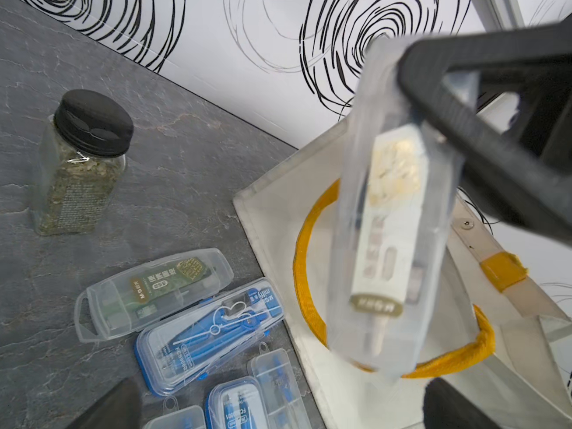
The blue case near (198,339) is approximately 2.0 in in width.
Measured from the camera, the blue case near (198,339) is 9.7 in away.
